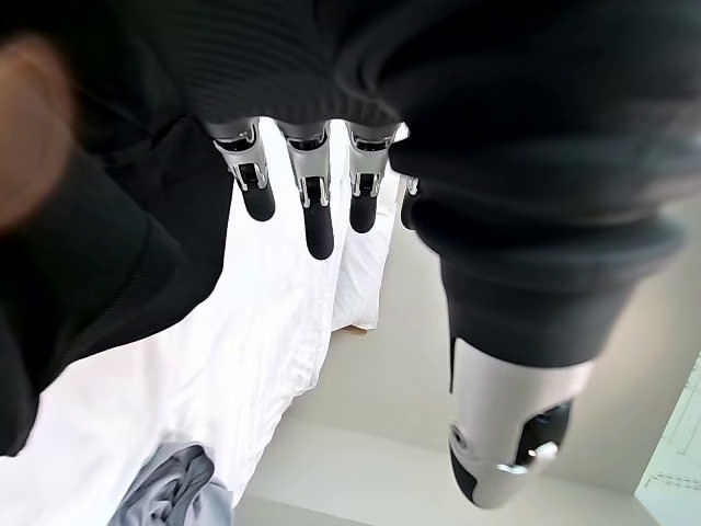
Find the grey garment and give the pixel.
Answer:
(175,488)

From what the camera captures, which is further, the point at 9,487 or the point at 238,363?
the point at 238,363

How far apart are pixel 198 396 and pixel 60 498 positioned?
0.189m

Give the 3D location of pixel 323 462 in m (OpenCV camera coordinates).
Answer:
(-0.110, 0.577, 1.100)

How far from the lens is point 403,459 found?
121.6 centimetres

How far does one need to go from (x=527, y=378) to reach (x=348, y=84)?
67 mm

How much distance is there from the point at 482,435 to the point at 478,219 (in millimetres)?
52

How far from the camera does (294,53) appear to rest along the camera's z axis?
6.3 cm

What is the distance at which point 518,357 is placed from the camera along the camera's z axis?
0.068m

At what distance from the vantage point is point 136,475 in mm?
367

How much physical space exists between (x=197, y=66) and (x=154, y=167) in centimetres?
21.4

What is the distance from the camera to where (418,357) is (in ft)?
4.182

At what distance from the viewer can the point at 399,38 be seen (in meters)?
0.052

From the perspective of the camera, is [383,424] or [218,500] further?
[383,424]

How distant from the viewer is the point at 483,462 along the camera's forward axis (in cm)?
8.4

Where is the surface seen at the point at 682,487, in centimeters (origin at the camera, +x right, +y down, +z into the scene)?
(121.2, 76.4, 126.1)

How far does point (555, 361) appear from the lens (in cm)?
6.6

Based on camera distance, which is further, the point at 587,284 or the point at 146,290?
the point at 146,290
